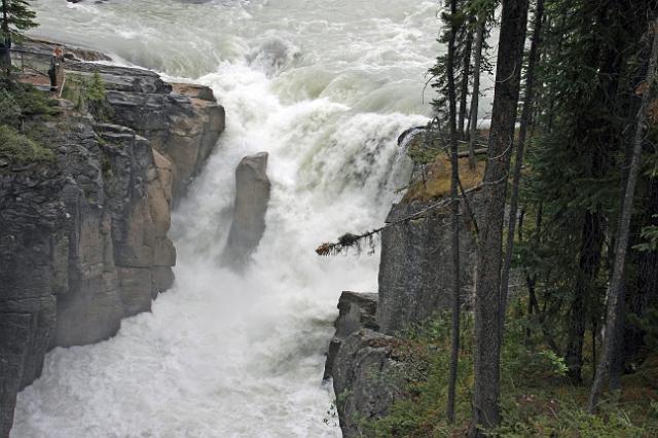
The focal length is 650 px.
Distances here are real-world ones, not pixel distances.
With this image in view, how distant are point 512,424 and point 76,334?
17.0 metres

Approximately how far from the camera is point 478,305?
31.8ft

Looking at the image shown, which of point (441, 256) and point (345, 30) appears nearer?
point (441, 256)

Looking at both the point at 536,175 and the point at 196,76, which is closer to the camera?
the point at 536,175

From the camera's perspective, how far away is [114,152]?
22938 mm

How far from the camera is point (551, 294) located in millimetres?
10938

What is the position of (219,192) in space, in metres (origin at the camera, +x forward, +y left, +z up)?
(29.88, 5.05, 1.21)

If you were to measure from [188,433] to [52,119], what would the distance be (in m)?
10.6

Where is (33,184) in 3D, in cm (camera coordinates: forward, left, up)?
(1842, 840, 98)

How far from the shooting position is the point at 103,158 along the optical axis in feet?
74.5

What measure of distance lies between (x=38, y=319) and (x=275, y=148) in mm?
15044

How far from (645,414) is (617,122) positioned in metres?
4.33

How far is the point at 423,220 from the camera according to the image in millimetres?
16391

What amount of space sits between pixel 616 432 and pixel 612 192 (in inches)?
134

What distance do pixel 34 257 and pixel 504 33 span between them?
50.1ft

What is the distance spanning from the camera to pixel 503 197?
30.5 feet

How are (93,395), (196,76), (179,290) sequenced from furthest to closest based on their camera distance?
(196,76), (179,290), (93,395)

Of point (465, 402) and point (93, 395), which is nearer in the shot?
point (465, 402)

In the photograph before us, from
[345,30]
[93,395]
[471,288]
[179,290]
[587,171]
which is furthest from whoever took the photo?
[345,30]

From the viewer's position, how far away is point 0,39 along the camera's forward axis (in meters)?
20.8

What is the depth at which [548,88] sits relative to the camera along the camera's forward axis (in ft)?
34.5

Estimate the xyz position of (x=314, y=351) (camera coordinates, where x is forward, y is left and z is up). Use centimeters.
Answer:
(2238, 51, -456)

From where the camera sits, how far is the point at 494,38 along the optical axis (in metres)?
42.8
